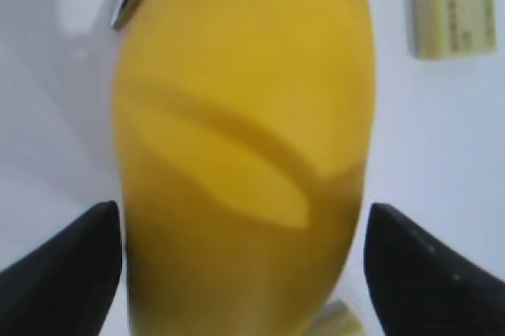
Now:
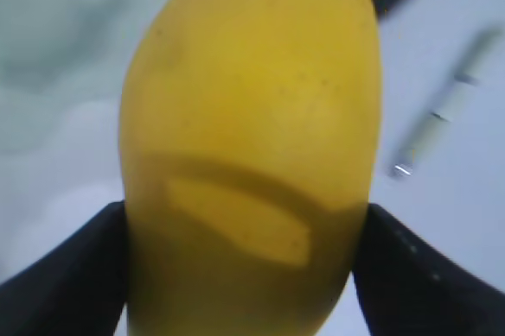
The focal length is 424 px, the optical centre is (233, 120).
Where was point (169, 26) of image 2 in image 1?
moved
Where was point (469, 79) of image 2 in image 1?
out of view
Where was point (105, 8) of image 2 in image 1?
out of view
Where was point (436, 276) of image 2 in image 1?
on the gripper
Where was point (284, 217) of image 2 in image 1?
moved
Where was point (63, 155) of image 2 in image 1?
out of view
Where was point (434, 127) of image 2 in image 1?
out of view
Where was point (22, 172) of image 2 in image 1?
out of view
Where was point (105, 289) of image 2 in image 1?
on the gripper
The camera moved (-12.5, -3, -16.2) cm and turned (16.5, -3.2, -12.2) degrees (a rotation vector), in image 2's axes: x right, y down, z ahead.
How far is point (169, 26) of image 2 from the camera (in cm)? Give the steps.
Match in image 1: it moved, so can't triangulate
Depth ≈ 8.8 cm
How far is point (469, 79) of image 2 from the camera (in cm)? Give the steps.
Match in image 1: out of view, so can't triangulate
Depth ≈ 30.9 cm
